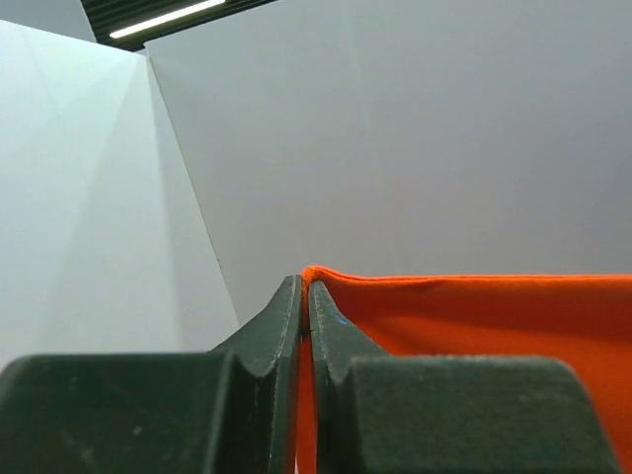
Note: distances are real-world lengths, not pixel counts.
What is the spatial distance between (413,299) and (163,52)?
0.802 m

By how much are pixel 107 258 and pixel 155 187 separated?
199 millimetres

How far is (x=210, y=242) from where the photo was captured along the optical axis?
87.0cm

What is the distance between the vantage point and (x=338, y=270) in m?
0.863

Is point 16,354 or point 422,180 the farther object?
point 422,180

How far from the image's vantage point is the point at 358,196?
2.663ft

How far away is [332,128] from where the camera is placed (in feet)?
2.551

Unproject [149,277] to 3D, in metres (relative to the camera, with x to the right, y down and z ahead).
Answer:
(-0.264, 0.062, 0.641)

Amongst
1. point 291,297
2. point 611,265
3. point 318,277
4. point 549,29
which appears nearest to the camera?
point 291,297

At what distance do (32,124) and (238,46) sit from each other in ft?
1.343

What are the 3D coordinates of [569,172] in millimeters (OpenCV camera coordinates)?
(517, -135, 758)

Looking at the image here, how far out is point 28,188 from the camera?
0.459 meters

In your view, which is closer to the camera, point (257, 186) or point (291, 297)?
point (291, 297)

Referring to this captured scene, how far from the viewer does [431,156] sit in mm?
776

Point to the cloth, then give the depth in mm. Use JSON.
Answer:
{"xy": [474, 311], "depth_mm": 142}

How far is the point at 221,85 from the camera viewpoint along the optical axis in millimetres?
770

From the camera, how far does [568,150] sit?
29.44 inches

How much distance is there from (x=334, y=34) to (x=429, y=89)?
20.9 centimetres
